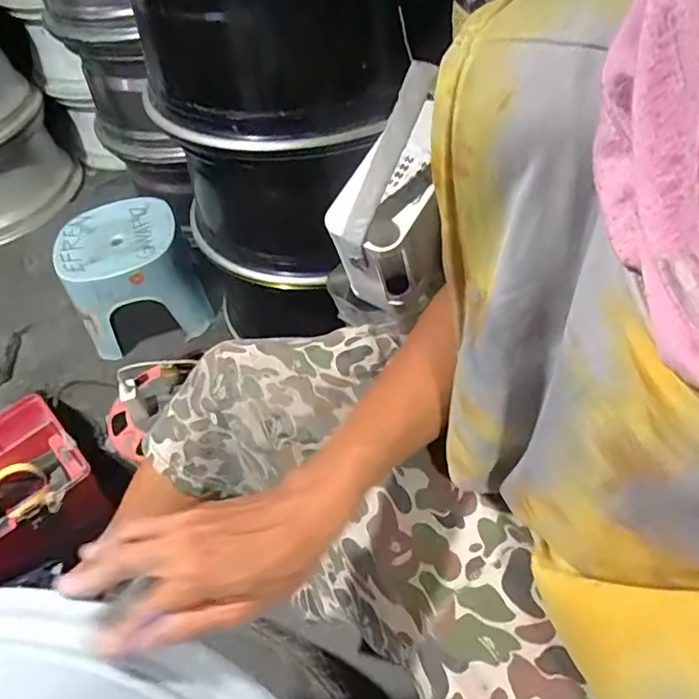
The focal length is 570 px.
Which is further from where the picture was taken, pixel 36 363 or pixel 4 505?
pixel 36 363

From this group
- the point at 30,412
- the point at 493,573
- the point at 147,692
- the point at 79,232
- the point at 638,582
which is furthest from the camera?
the point at 79,232

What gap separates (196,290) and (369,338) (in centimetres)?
64.8

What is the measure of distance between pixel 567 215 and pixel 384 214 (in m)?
0.400

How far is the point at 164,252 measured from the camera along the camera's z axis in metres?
1.059

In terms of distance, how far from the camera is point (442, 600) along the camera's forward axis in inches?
17.34

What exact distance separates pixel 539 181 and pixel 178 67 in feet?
2.007

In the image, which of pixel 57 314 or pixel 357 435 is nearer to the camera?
pixel 357 435

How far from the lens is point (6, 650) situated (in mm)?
379

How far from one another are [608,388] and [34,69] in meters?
1.753

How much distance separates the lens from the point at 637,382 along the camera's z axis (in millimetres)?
216

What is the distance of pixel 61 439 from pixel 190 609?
0.601m

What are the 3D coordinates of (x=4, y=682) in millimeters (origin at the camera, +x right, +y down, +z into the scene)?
(-218, 210, 361)

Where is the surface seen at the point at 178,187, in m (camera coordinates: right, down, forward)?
(-0.389, -0.368, 1.296)

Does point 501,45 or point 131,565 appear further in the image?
point 131,565

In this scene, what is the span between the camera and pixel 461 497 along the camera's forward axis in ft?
1.540

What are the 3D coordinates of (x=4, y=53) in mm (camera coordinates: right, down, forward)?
(-857, -735, 1420)

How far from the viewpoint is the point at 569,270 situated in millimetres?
266

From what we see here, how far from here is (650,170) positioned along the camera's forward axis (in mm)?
142

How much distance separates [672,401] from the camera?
203 millimetres

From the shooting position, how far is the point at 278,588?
371 mm

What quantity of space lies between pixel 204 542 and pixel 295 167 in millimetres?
513

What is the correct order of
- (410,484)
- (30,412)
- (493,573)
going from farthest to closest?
(30,412) > (410,484) > (493,573)
